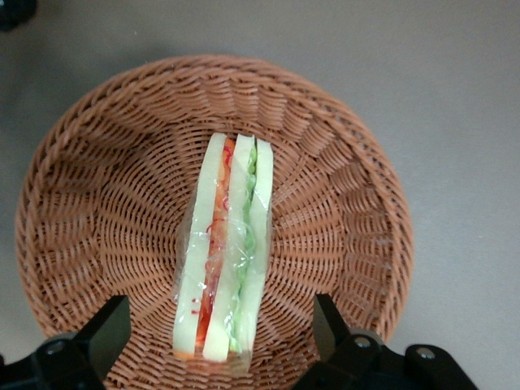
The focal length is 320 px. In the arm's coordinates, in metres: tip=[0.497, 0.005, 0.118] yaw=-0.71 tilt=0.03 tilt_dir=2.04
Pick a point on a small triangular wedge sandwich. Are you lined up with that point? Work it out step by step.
Small triangular wedge sandwich: pixel (223, 252)
Spot straight below the gripper: (243, 276)
Gap right in the picture: about -0.013 m
Gap up in the picture: about 0.015 m
Picture right, in the arm's axes = (cos(yaw), sin(yaw)) = (cos(-0.71), sin(-0.71)) = (0.758, -0.652)
Picture up, in the arm's axes = (-sin(yaw), cos(yaw)) = (0.652, 0.758)
Move = gap right * picture right + gap up * picture up = -0.013 * (0.758, -0.652) + 0.015 * (0.652, 0.758) = (0.000, 0.020) m
New position = tip + move = (0.497, 0.005) + (0.000, 0.020) = (0.497, 0.025) m
Length of the move = sqrt(0.000^2 + 0.020^2) = 0.02000 m
Lined up (within 0.02 m)? 0.02000 >= 0.02, so no
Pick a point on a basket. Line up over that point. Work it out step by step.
Basket: pixel (341, 204)
Spot straight below the gripper: (243, 276)
Gap right in the picture: about 0.076 m
Gap up in the picture: about 0.031 m
Picture right, in the arm's axes = (cos(yaw), sin(yaw)) = (cos(-0.71), sin(-0.71)) = (0.758, -0.652)
Picture up, in the arm's axes = (-sin(yaw), cos(yaw)) = (0.652, 0.758)
Move = gap right * picture right + gap up * picture up = 0.076 * (0.758, -0.652) + 0.031 * (0.652, 0.758) = (0.078, -0.026) m
New position = tip + move = (0.497, 0.005) + (0.078, -0.026) = (0.575, -0.021) m
Length of the move = sqrt(0.078^2 + (-0.026)^2) = 0.082 m
Already lined up (within 0.02 m)? 0.082 >= 0.02, so no
